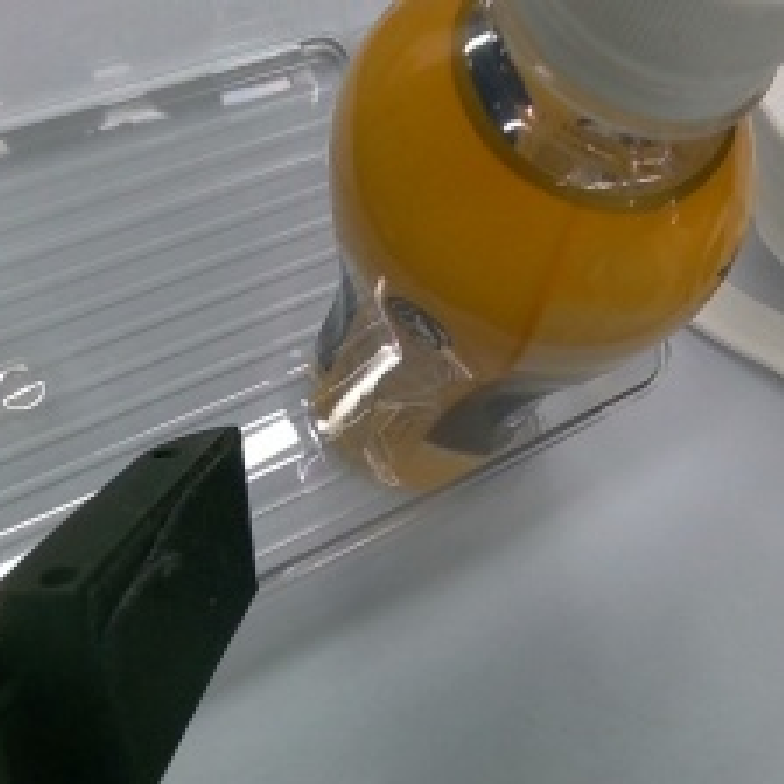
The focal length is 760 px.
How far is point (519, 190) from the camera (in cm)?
8.6
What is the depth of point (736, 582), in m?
0.23
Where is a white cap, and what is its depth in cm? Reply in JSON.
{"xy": [677, 61], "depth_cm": 7.0}
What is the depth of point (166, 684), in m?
0.07
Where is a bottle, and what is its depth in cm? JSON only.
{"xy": [544, 138], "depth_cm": 8.2}
